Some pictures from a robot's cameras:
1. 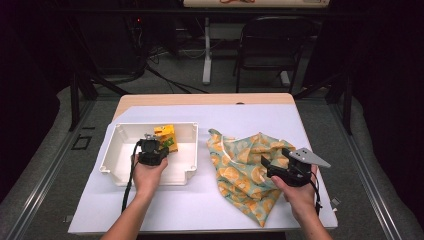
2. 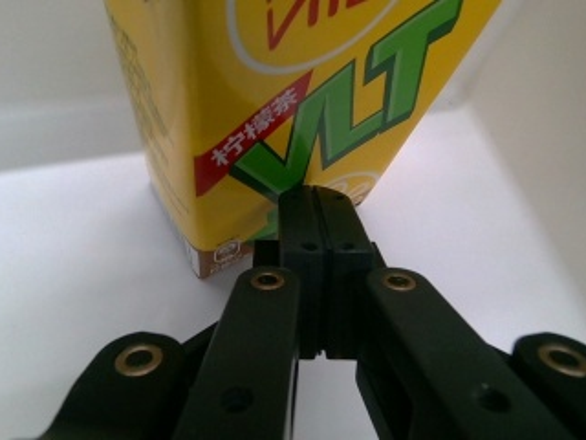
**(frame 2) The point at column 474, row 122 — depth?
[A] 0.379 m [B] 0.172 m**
B

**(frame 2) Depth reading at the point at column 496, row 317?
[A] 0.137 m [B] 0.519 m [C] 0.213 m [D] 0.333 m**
A

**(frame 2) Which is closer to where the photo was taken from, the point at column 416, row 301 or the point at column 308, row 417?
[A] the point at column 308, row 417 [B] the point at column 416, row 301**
B

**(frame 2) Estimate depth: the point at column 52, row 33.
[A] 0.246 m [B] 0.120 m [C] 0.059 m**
B

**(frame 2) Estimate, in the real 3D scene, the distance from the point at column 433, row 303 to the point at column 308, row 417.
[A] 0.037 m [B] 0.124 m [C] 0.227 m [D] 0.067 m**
D

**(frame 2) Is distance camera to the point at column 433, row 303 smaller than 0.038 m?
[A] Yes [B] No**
B

